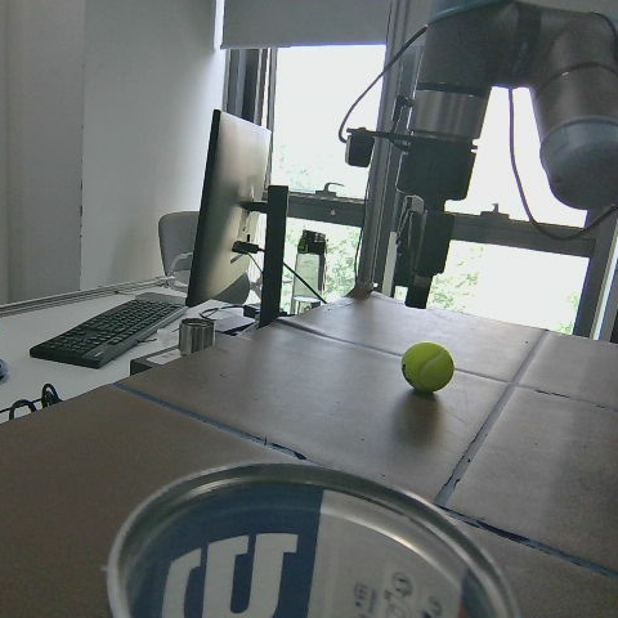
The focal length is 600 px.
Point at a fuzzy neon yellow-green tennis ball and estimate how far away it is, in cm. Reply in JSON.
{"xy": [428, 366], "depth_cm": 77.3}
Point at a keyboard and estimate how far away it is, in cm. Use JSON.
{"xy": [99, 340], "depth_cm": 115.0}
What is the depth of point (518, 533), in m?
0.499
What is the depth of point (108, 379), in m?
1.016
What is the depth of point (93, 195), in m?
2.260
